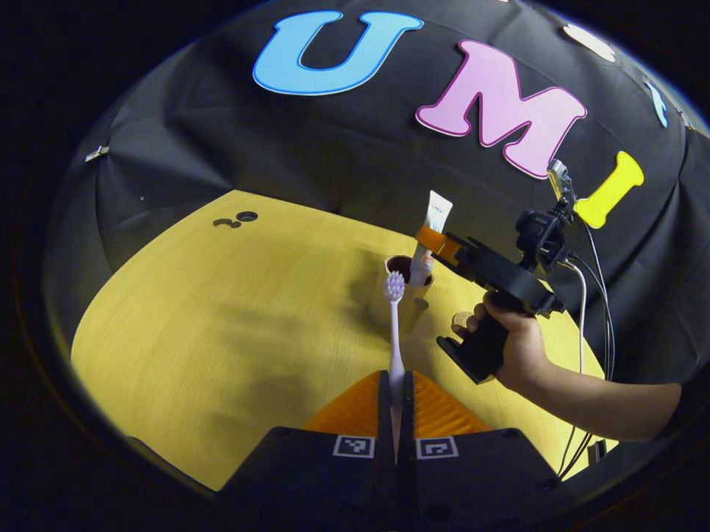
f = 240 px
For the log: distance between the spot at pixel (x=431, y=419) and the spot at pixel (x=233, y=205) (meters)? 0.616m
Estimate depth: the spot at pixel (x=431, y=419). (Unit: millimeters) 78mm
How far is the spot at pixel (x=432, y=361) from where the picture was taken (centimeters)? 29.7cm
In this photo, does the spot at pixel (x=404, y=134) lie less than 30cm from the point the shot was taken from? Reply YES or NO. NO
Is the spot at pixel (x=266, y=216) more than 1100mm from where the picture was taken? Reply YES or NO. NO
